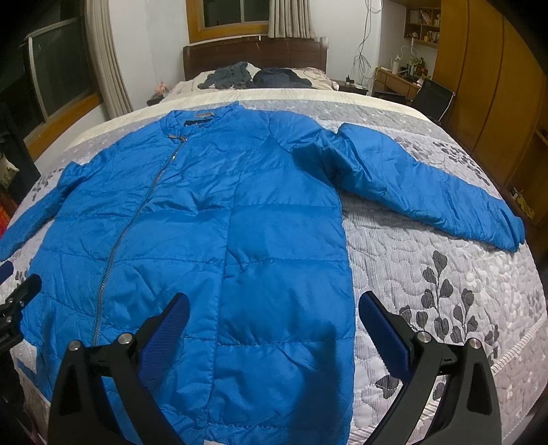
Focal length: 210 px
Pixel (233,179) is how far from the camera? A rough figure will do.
about 24 cm
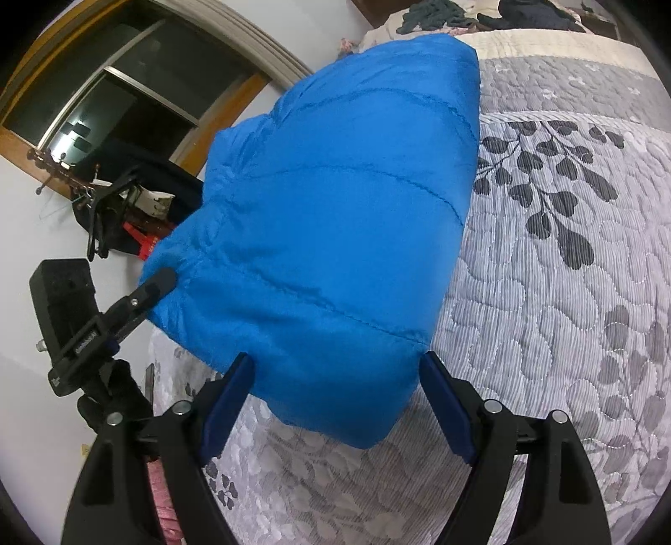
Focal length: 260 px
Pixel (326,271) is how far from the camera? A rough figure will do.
about 12 cm
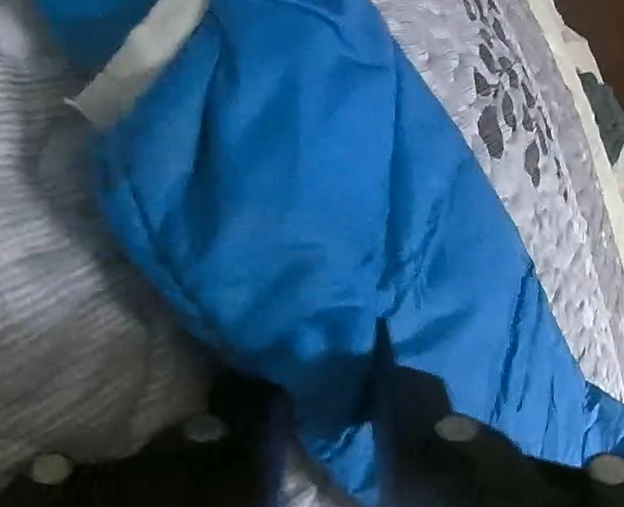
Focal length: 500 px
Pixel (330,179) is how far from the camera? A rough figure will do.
about 11 cm
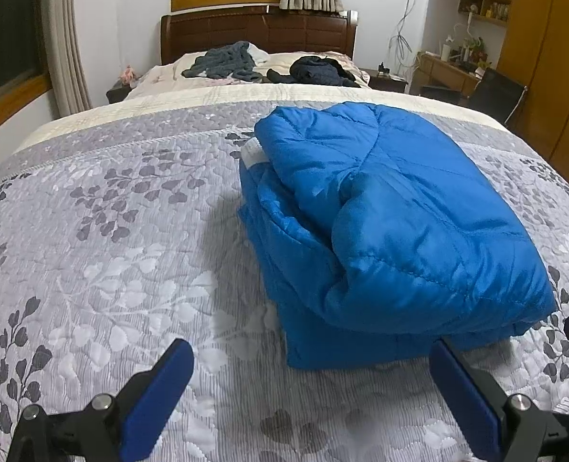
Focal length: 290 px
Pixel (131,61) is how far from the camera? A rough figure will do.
about 227 cm
